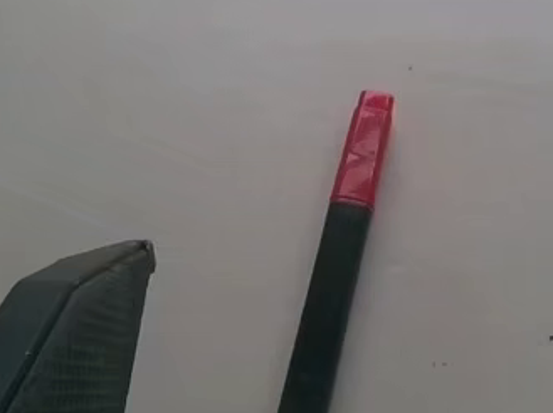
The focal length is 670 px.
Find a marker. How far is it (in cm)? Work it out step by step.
Pixel: (316, 365)
Endpoints: (293, 350), (339, 360)
Size in the image = √((339 - 293)² + (360 - 350)²) = 47 px
True size ≈ 1.0 cm
Distance = focal length × true size / size in the image = 670 × 1.0 / 47 = 14.3 cm
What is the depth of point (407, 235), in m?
0.16
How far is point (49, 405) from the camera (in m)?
0.07
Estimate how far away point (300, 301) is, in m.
0.16
